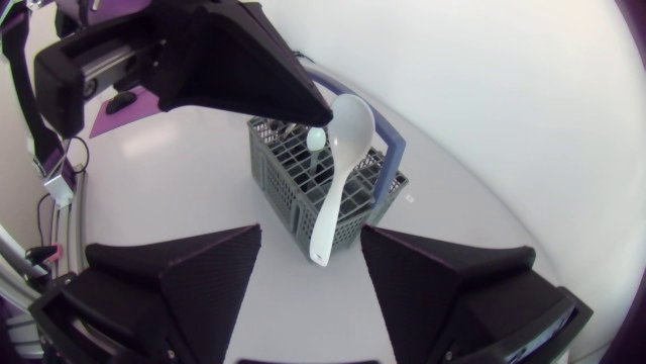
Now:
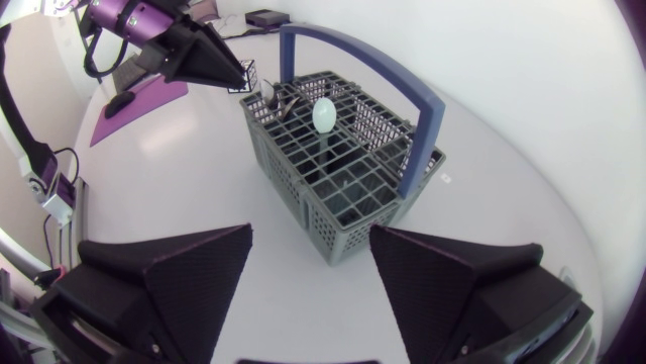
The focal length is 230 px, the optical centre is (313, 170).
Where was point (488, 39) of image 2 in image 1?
[460, 83]
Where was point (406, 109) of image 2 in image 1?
[378, 143]
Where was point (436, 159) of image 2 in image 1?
[400, 182]
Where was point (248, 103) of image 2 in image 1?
[254, 124]
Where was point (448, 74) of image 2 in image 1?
[422, 111]
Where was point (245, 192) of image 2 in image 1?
[240, 199]
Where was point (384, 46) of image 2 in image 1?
[367, 81]
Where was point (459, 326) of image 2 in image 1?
on the gripper
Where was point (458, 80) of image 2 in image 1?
[430, 117]
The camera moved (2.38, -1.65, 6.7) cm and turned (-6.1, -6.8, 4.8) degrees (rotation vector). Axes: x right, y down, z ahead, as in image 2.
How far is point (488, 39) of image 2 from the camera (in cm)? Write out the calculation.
In image 1: (460, 83)
Lens distortion: too large to triangulate
Estimated depth ≈ 35.0 cm
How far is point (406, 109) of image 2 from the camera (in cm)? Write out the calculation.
In image 1: (378, 143)
Lens distortion: too large to triangulate
Estimated depth ≈ 46.5 cm
